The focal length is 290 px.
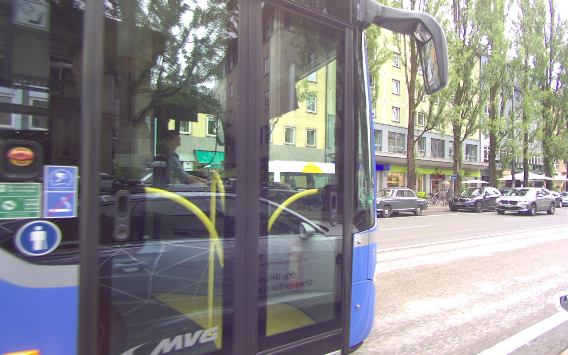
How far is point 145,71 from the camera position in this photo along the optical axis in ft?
4.58

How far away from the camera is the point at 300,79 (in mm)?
1699

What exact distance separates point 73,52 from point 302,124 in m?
1.09

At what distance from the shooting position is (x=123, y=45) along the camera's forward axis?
1195mm

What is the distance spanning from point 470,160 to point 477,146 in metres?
6.45

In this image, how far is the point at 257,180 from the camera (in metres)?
2.81

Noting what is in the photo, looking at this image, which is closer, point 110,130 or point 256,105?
point 110,130

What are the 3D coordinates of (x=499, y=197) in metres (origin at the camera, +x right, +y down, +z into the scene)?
(13.58, 1.08, 18.58)

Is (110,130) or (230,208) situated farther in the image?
(230,208)

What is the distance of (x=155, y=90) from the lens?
1.36m

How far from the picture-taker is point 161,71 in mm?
1374

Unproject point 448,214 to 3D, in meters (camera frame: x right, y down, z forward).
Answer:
(9.05, 1.84, 16.20)

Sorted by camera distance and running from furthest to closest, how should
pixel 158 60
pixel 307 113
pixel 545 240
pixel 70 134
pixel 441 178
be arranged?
pixel 441 178
pixel 545 240
pixel 307 113
pixel 158 60
pixel 70 134

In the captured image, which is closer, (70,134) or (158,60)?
(70,134)

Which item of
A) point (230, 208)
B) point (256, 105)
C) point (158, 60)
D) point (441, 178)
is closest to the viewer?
point (158, 60)

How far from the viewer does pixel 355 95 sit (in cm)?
192

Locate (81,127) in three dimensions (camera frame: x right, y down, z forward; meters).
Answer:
(-0.82, -0.20, 1.17)

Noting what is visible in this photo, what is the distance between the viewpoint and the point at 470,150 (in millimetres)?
40270

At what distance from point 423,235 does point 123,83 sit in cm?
914

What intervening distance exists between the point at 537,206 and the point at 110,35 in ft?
75.6

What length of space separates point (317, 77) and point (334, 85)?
0.60 feet

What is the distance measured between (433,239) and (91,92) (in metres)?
7.77

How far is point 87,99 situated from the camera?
1.11 metres
